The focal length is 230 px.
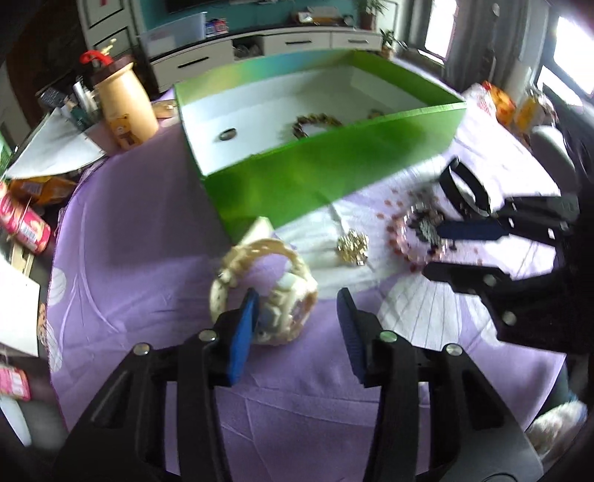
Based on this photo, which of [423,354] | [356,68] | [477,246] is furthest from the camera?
[356,68]

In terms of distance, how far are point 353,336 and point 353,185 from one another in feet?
0.420

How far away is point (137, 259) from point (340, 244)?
16.7cm

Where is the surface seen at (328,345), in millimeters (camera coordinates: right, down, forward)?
(19, 68, 128)

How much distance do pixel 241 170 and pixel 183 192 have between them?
0.117m

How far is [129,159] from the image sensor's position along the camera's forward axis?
23.6 cm

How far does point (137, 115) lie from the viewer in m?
0.224

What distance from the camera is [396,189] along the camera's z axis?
0.193 m

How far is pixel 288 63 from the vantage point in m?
0.244

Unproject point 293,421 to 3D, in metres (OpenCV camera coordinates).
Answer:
(-0.002, 0.111, 0.102)

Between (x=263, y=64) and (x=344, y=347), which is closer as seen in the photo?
(x=344, y=347)

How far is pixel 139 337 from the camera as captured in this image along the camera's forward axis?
4.91 inches

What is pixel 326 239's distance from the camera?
16.7 cm

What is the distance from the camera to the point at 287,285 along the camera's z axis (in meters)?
0.108

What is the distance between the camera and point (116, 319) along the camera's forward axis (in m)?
0.130

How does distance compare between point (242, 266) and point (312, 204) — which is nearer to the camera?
point (242, 266)

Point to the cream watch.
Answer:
(267,292)

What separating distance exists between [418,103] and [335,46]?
192.4 centimetres
